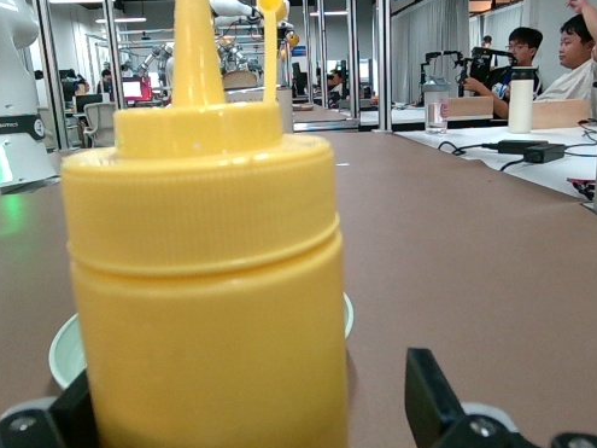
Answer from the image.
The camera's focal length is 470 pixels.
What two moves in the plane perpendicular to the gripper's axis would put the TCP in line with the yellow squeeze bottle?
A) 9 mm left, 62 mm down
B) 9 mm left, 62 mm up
B

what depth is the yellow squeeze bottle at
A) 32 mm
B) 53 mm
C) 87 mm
C

